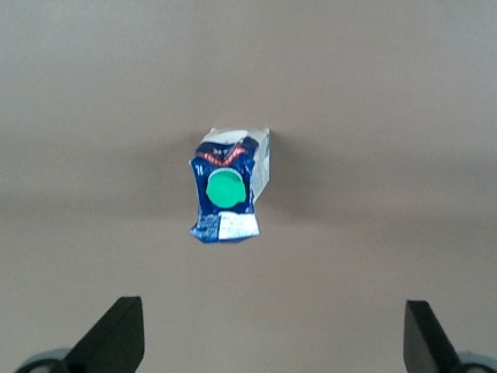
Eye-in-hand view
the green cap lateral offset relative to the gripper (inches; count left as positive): 2.3
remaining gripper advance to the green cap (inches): 9.3
